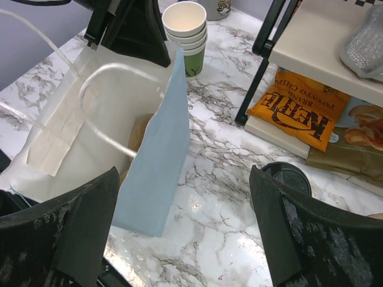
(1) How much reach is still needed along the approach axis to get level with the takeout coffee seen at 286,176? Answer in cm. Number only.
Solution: 11.2
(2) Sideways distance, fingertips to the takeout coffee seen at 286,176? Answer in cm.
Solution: right 15.0
